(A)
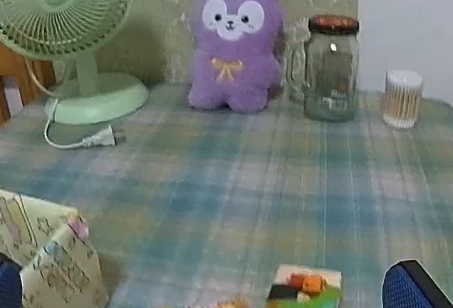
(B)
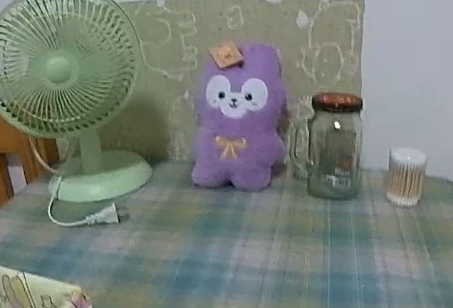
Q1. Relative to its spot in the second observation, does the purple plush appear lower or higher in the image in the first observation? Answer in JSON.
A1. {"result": "higher"}

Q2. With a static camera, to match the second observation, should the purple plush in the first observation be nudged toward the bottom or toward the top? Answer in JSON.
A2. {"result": "toward the bottom"}

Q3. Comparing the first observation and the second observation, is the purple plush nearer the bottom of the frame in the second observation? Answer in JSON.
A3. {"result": "yes"}

